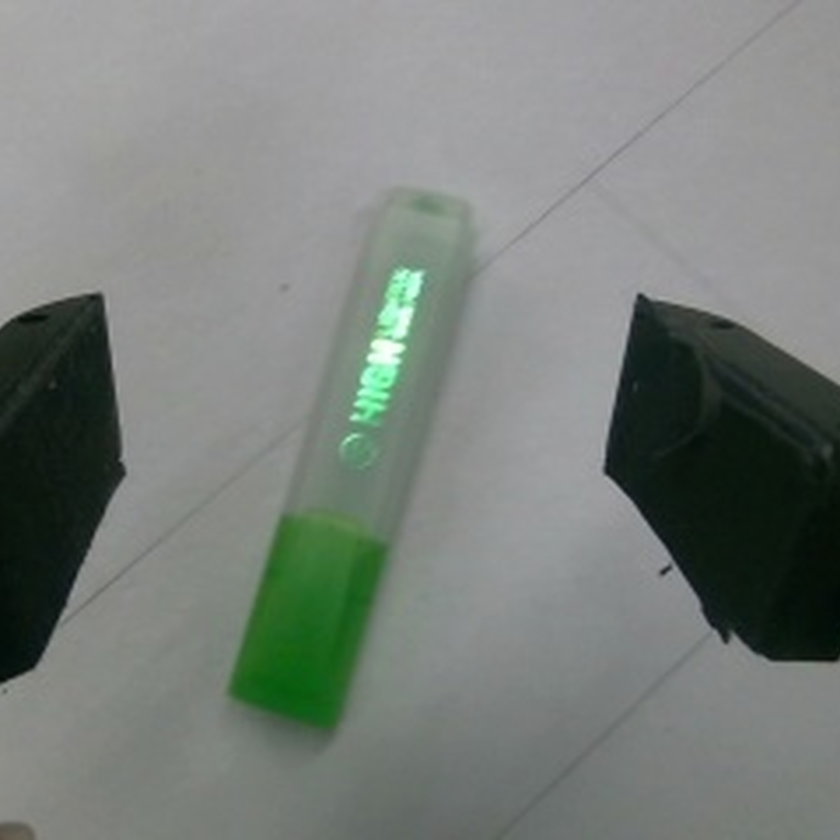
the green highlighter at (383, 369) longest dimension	12 cm.
